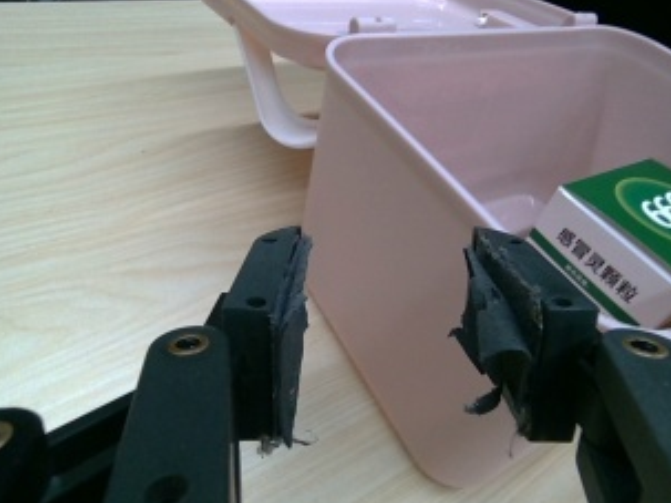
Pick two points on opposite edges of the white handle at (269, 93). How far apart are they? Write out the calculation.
Actual size ≈ 6.2 cm
Endpoints: (239, 48), (305, 148)
Size in the image = √((305 - 239)² + (148 - 48)²) = 120 px
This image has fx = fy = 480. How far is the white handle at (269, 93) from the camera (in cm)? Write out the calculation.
Distance from the camera = focal length · actual size / size in the image = 480 · 6.2 / 120 = 24.8 cm
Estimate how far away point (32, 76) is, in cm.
35.1
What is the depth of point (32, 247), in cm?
24.7
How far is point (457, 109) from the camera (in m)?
0.256
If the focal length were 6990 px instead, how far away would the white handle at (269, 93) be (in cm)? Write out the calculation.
Distance from the camera = focal length · actual size / size in the image = 6990 · 6.2 / 120 = 361.1 cm
